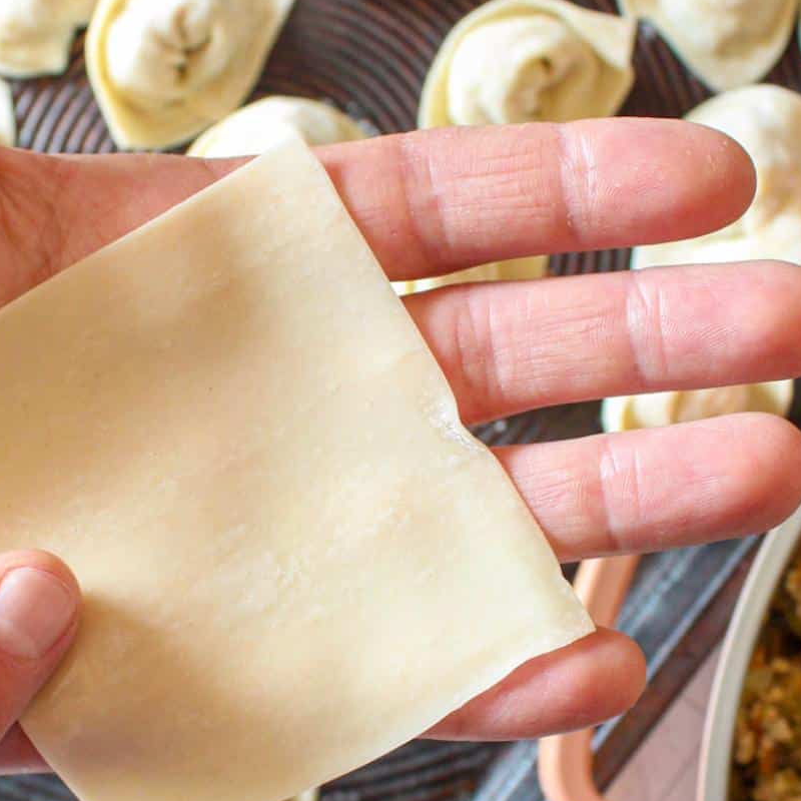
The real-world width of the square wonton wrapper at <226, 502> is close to 88 mm.
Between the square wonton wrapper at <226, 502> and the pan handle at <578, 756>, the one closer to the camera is the square wonton wrapper.
